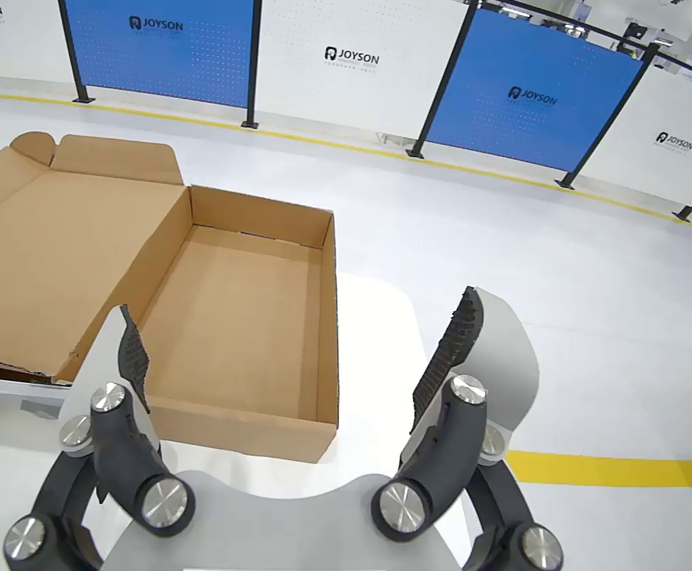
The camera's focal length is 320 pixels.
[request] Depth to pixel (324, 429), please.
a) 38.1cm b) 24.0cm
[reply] b
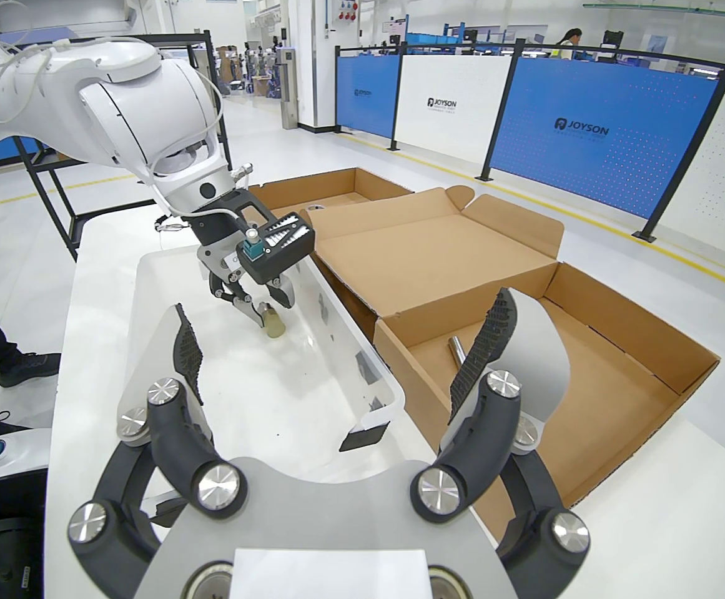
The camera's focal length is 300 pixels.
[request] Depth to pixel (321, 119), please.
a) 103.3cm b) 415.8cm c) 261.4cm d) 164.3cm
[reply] b
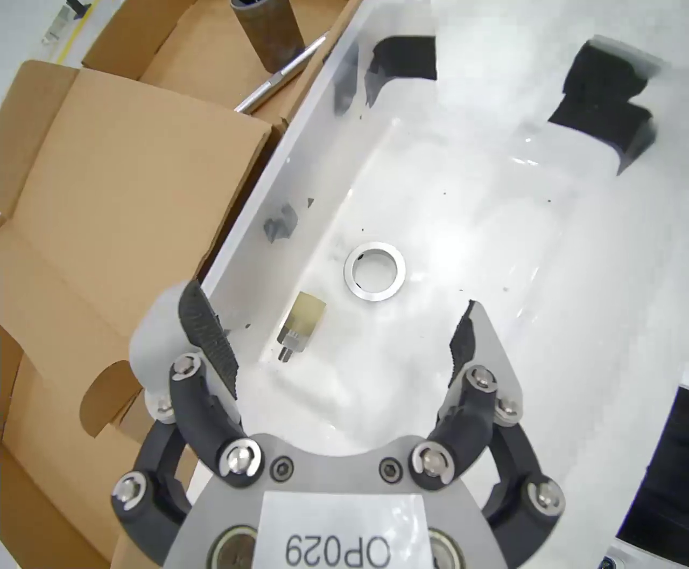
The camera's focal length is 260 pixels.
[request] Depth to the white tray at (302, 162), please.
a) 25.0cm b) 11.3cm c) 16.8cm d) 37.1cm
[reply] c
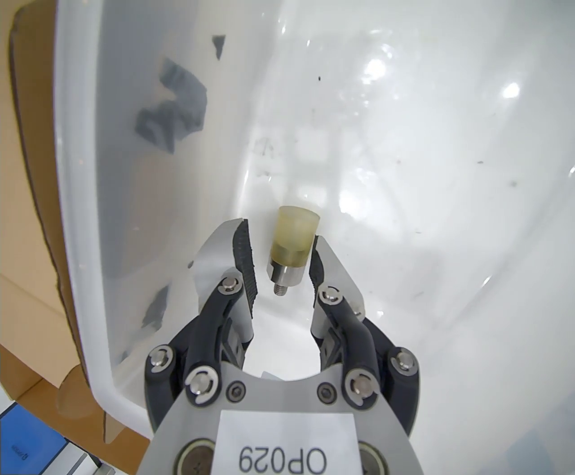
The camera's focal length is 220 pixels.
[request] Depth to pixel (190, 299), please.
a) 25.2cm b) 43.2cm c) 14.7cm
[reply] c
